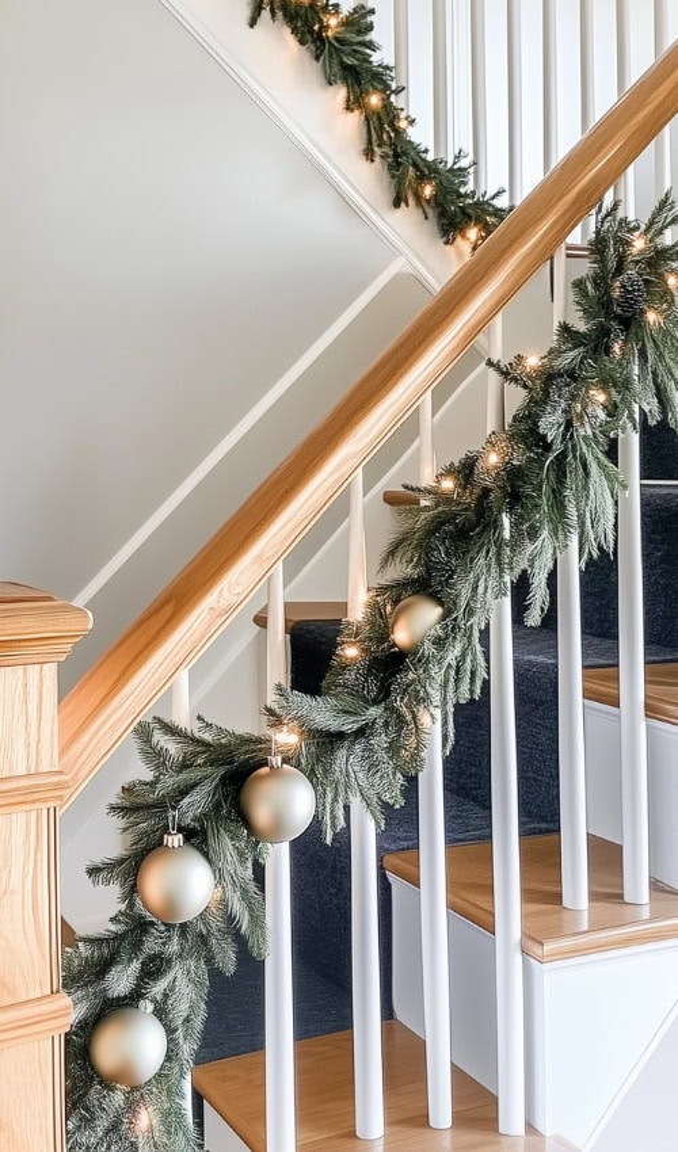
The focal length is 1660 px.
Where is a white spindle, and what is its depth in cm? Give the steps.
Pixel: (507, 832)
Opposite edges: (494, 324), (514, 1130)
Apparent size = √((514 − 494)² + (1130 − 324)²) = 806 px
Actual size ≈ 88.1 cm
Depth = focal length × actual size / apparent size = 1660 × 88.1 / 806 = 181.4 cm
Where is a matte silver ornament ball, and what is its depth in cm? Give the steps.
Pixel: (175, 881)
Opposite edges: (175, 832), (175, 923)
Apparent size = 923 − 832 = 91 px
Actual size ≈ 8.5 cm
Depth = focal length × actual size / apparent size = 1660 × 8.5 / 91 = 155.1 cm
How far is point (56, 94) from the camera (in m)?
2.515
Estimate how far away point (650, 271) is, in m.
1.814
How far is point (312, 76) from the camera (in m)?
2.664
